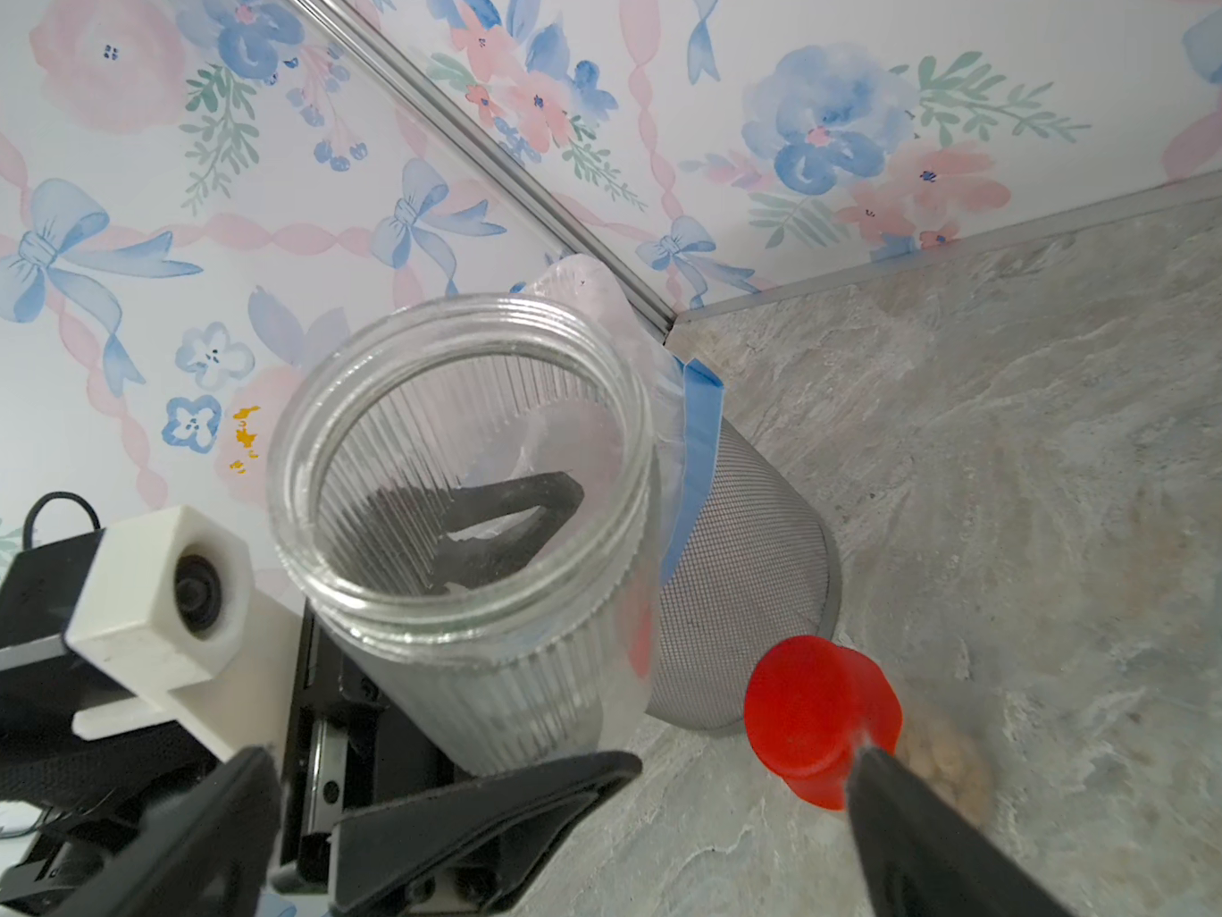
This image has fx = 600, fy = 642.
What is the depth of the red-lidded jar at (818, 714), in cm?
27.8
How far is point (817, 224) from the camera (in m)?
0.65
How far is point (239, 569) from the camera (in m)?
0.15
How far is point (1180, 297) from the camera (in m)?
0.38
